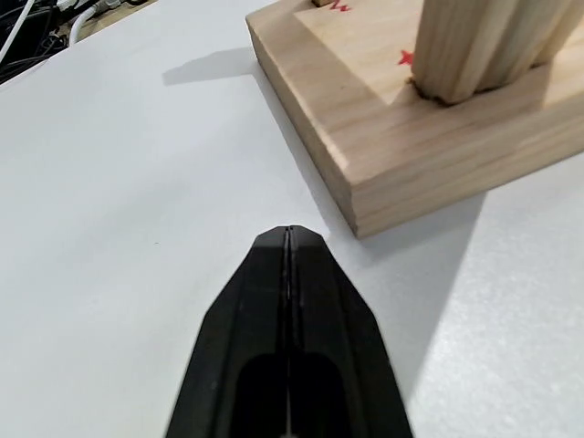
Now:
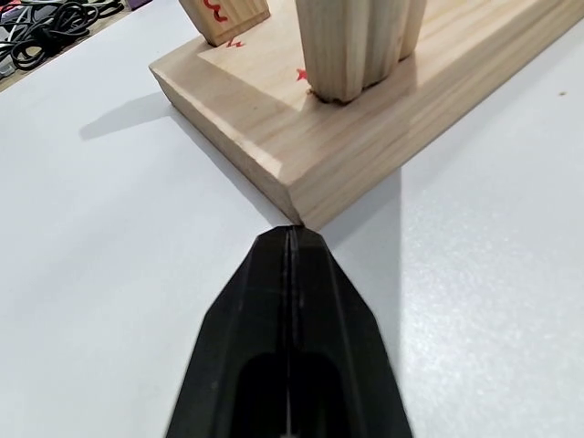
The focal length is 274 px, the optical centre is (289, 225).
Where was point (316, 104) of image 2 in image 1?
moved
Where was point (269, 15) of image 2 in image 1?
out of view
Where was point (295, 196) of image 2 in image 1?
moved
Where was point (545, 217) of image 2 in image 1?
out of view
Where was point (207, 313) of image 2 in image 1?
on the gripper
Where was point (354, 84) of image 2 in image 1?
moved
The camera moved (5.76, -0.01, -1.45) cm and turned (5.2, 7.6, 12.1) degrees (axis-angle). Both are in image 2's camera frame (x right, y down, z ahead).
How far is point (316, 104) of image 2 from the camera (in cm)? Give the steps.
In image 1: it moved, so can't triangulate
Estimated depth ≈ 10.5 cm
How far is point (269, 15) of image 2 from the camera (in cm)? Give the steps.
In image 1: out of view, so can't triangulate
Estimated depth ≈ 17.3 cm
